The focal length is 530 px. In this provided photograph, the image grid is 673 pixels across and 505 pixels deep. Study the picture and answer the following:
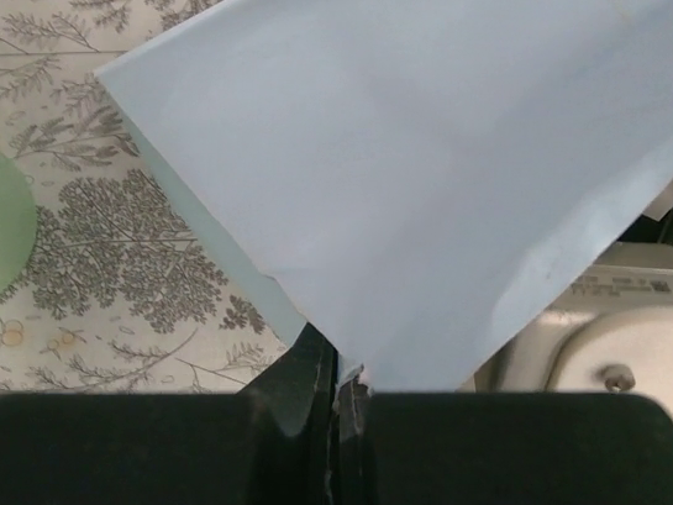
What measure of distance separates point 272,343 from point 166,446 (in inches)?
12.37

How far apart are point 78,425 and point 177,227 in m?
0.313

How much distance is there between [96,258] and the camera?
0.324 meters

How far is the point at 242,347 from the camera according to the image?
1.111 ft

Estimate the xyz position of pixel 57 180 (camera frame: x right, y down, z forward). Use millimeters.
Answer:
(-169, -43, 322)

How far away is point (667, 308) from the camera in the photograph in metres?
0.094

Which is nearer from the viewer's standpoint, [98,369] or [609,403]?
[609,403]

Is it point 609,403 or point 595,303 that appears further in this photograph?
point 595,303

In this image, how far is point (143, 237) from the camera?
0.330 m

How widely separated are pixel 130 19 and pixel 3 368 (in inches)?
8.89

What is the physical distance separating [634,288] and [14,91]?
34.9 cm

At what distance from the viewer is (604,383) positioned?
99mm

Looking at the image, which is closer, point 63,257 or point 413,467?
point 413,467

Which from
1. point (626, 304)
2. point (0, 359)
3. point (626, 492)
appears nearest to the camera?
point (626, 492)

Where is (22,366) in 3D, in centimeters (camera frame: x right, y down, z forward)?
(-18.4, 6.6, 31.4)

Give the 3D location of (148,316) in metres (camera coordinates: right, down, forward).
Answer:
(-0.115, 0.039, 0.329)

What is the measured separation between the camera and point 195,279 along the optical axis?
335 millimetres

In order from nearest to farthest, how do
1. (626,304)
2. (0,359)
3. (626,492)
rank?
(626,492) → (626,304) → (0,359)

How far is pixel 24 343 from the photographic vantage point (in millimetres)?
315

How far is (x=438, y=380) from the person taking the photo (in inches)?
3.98

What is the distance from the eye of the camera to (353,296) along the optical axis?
128 mm

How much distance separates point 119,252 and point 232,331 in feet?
0.278

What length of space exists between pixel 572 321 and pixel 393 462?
7.7cm
